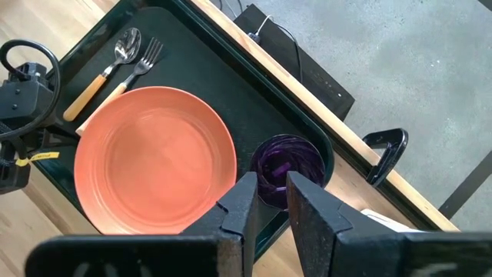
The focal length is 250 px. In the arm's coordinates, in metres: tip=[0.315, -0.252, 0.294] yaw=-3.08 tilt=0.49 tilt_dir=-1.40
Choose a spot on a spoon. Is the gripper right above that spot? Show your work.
Spoon: pixel (127, 46)
Going straight down, the gripper lands at: (267, 173)
Error right in the picture: about -0.235 m
Error up in the picture: about 0.208 m
Picture right, in the arm's axes = (cos(yaw), sin(yaw)) = (cos(-3.08), sin(-3.08)) = (-0.998, -0.062)
Picture up, in the arm's axes = (-sin(yaw), cos(yaw)) = (0.062, -0.998)
Move = error right * picture right + error up * picture up = -0.235 * (-0.998, -0.062) + 0.208 * (0.062, -0.998) = (0.247, -0.193) m
Goal = tip + move = (0.315, -0.252) + (0.247, -0.193) = (0.562, -0.445) m
Length of the move = sqrt(0.247^2 + (-0.193)^2) = 0.313 m
Lined up (within 0.02 m)? 0.313 >= 0.02, so no
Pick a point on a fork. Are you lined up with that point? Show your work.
Fork: pixel (144, 65)
Going straight down, the gripper lands at: (267, 173)
Error right in the picture: about -0.208 m
Error up in the picture: about 0.178 m
Picture right, in the arm's axes = (cos(yaw), sin(yaw)) = (cos(-3.08), sin(-3.08)) = (-0.998, -0.062)
Picture up, in the arm's axes = (-sin(yaw), cos(yaw)) = (0.062, -0.998)
Move = error right * picture right + error up * picture up = -0.208 * (-0.998, -0.062) + 0.178 * (0.062, -0.998) = (0.219, -0.165) m
Goal = tip + move = (0.315, -0.252) + (0.219, -0.165) = (0.534, -0.417) m
Length of the move = sqrt(0.219^2 + (-0.165)^2) = 0.274 m
Lined up (within 0.02 m)? 0.274 >= 0.02, so no
